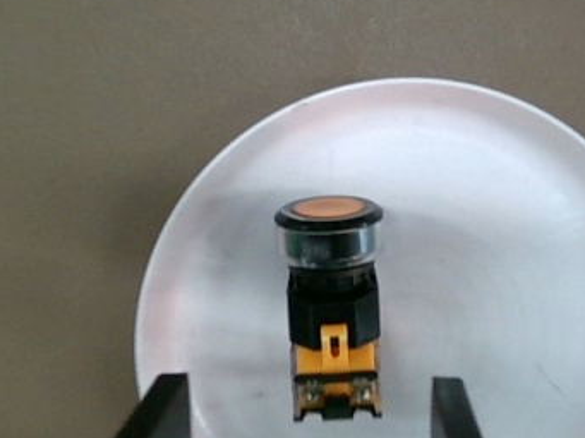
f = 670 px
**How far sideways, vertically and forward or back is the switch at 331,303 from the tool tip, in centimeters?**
right by 0 cm, then up by 1 cm, then forward by 4 cm

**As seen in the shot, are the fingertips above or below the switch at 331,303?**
below

